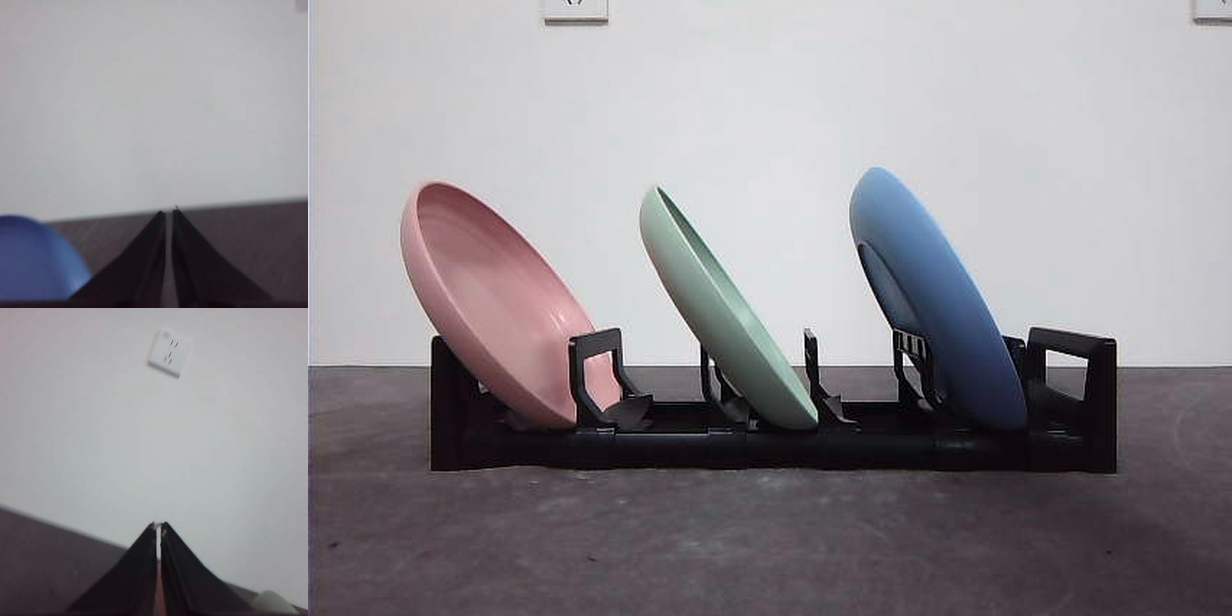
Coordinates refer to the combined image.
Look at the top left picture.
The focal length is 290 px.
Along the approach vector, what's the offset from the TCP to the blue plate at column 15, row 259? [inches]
7.1 inches

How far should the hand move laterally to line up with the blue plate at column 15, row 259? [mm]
left by 184 millimetres

